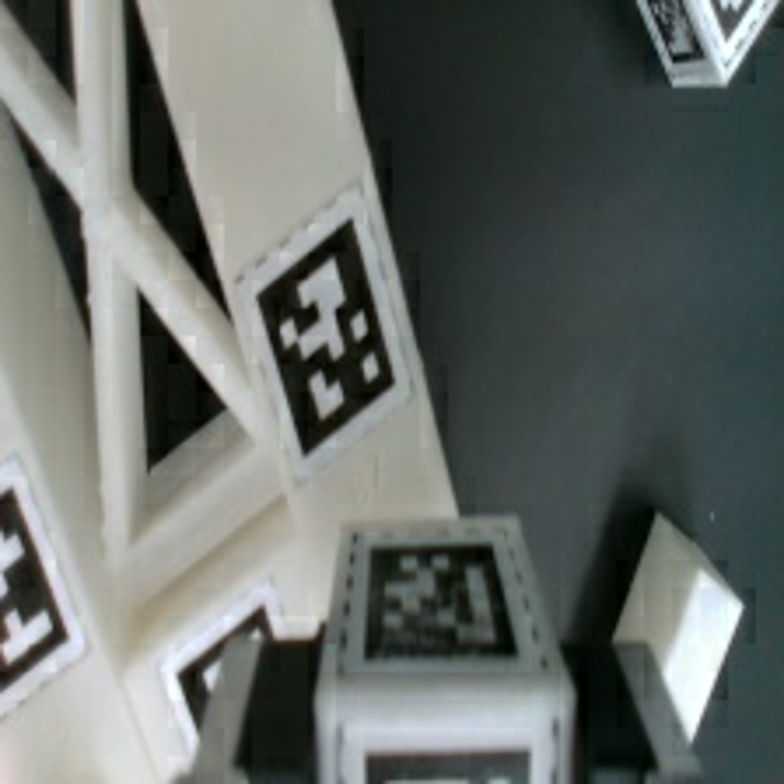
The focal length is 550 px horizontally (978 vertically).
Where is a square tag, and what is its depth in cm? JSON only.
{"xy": [323, 337], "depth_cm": 10.3}
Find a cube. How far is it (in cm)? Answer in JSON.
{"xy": [680, 607], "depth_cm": 20.0}
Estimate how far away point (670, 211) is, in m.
0.21
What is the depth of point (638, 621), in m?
0.22
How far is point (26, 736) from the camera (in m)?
0.11
